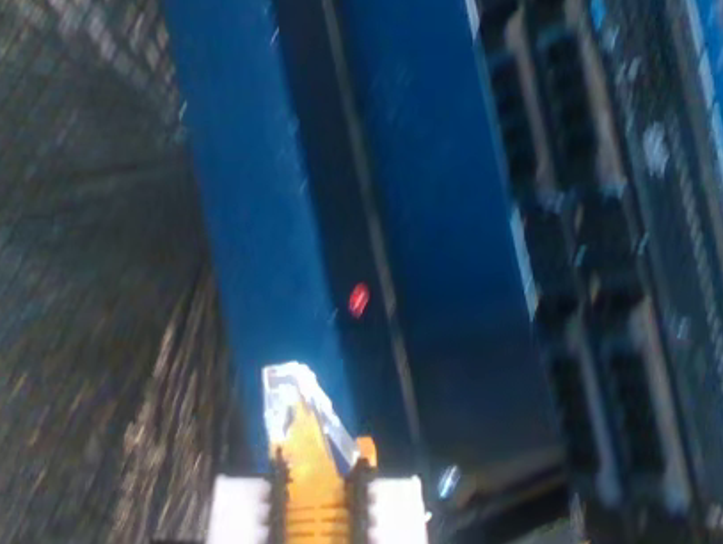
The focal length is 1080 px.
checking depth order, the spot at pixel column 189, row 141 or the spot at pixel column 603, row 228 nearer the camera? The spot at pixel column 603, row 228
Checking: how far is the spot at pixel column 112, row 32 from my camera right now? Around 43.2 centimeters
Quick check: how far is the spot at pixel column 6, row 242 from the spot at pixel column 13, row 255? Around 0.5 centimeters
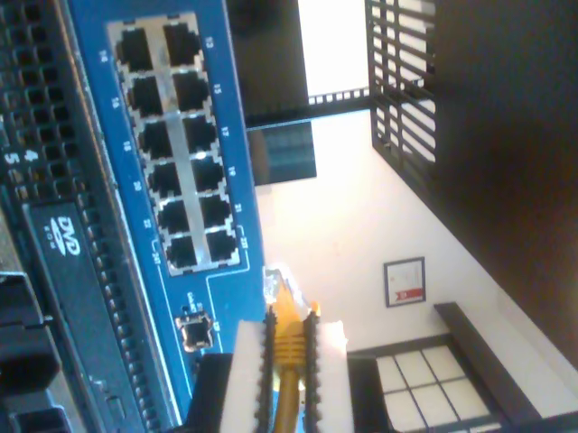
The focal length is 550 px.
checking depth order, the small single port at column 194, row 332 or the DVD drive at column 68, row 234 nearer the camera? The DVD drive
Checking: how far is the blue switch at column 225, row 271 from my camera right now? Around 20.2 centimeters
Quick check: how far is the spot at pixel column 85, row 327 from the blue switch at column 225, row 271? Around 5.1 centimeters
